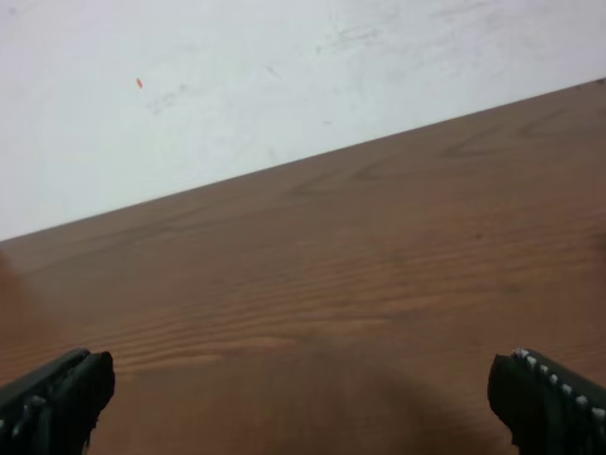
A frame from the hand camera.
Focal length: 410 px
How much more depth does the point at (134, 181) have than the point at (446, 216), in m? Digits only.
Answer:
0.218
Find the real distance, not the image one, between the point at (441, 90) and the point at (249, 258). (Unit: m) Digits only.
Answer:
0.360
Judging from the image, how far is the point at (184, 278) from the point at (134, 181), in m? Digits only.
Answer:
0.256
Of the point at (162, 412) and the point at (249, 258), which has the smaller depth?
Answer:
point at (162, 412)
